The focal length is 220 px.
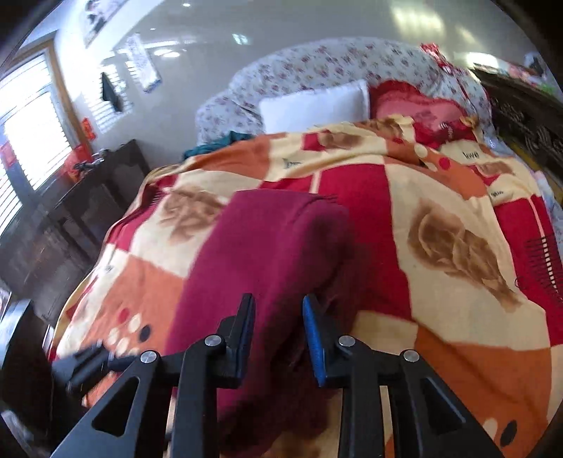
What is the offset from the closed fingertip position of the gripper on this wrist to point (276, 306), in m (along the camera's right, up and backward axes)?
(-0.002, -0.007, -0.016)

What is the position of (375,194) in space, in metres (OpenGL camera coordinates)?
(0.147, 0.072, -0.294)

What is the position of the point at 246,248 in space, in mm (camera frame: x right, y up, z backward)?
(-29, -5, -198)

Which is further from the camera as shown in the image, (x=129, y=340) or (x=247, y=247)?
(x=129, y=340)

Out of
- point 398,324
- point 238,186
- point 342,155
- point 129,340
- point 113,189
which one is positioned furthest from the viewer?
point 113,189

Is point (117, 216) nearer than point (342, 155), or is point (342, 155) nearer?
point (342, 155)

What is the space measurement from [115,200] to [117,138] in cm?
83.3

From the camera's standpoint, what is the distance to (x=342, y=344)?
0.234 feet

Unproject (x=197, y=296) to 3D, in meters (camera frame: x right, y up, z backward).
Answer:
(-0.078, -0.052, -0.196)

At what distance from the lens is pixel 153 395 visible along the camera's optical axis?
48 millimetres

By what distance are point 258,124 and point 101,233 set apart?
2.189m

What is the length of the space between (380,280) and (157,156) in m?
1.864

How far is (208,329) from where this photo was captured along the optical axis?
0.557ft

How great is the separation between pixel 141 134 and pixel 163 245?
1.624m

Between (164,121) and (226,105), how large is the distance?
790 millimetres

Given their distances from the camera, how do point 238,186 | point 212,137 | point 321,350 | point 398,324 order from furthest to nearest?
point 212,137 → point 238,186 → point 398,324 → point 321,350

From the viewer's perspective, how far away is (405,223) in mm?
265

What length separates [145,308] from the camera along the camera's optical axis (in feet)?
1.015

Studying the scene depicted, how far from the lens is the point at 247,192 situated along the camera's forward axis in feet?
0.830

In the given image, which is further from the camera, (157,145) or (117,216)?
(117,216)

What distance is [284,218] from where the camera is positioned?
0.197 metres

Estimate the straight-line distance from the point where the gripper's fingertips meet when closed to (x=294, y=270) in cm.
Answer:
3.1

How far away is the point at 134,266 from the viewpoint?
37.4 cm

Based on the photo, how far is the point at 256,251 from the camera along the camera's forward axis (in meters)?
0.192

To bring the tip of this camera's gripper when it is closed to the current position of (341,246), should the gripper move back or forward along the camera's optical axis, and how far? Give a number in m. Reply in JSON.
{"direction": "forward", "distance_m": 0.048}

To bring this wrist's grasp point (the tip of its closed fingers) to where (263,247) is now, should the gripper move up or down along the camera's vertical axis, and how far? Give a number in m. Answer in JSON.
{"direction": "up", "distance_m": 0.033}

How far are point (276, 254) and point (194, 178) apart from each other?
0.396 m
